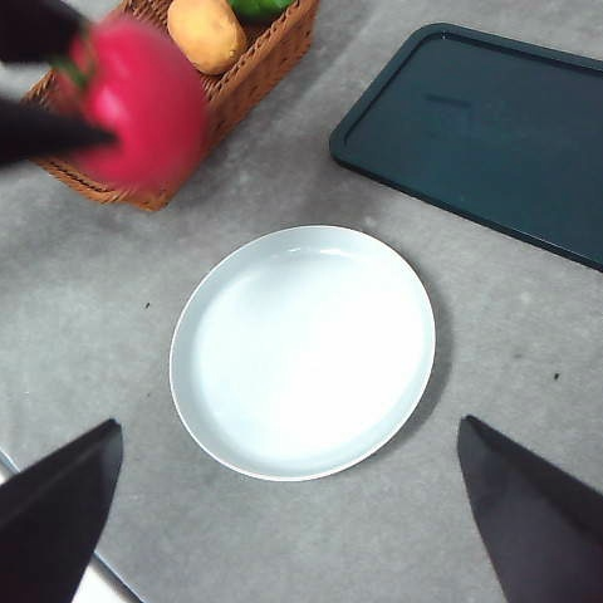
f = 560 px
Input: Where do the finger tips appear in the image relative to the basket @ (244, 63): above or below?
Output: below
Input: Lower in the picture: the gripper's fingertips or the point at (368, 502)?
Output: the point at (368, 502)
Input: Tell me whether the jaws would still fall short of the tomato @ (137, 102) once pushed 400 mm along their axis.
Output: no
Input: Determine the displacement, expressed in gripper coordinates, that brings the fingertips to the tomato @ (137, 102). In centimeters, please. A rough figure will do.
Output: 7 cm left, then 6 cm up, then 16 cm forward
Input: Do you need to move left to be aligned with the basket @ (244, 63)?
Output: yes
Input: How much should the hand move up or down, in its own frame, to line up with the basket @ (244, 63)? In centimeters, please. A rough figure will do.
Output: 8 cm up
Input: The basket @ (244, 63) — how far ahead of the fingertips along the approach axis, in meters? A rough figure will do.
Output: 0.40 m
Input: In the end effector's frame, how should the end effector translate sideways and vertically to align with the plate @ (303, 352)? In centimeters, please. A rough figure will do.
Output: 1 cm right, then 10 cm down
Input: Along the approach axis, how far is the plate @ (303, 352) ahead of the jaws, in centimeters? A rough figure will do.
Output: 25 cm
